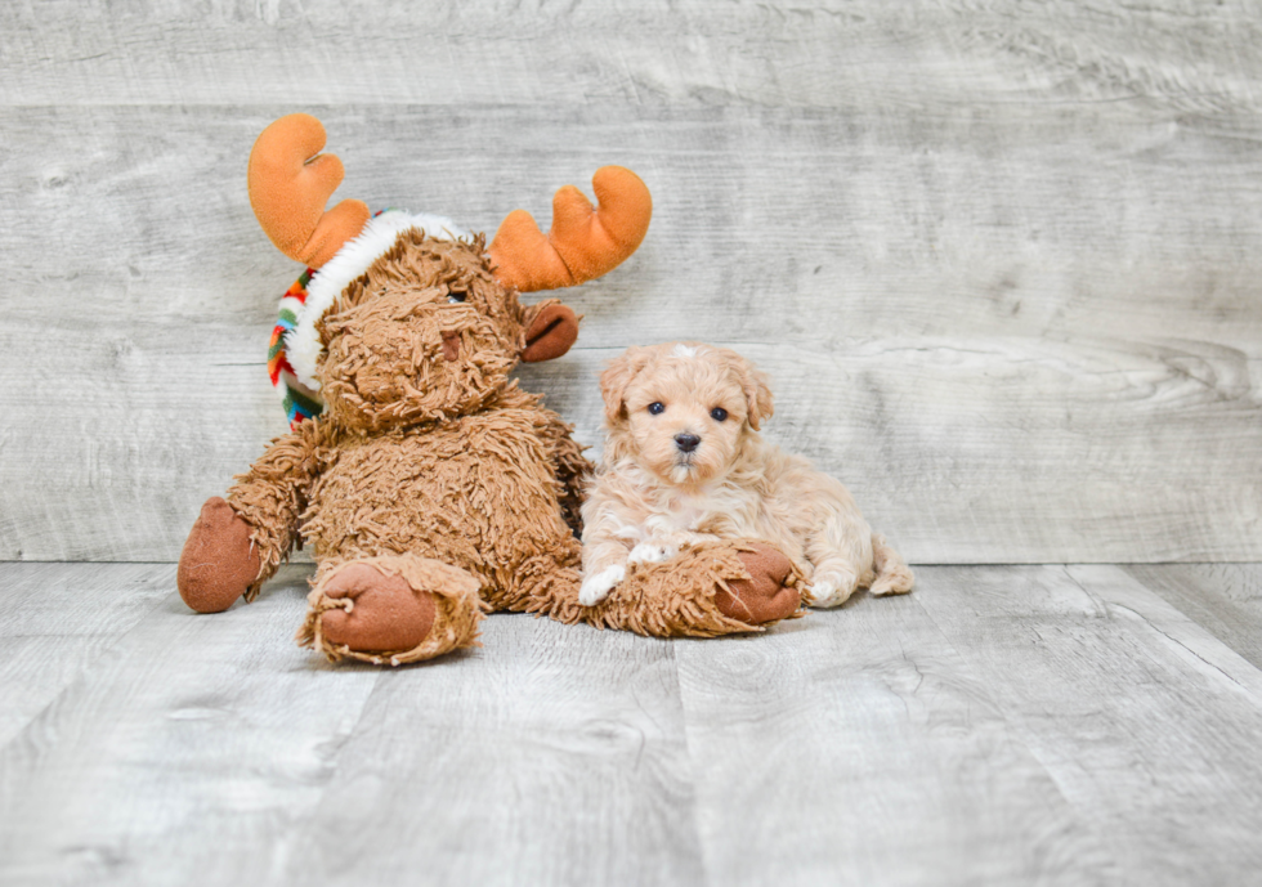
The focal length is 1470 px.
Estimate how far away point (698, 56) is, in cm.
113.7
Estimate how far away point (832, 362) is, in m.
1.169
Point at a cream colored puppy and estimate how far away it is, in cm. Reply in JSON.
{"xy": [716, 479], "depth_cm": 101.6}
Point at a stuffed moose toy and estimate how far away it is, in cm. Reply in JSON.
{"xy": [435, 429], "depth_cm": 102.1}
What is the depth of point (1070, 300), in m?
1.172
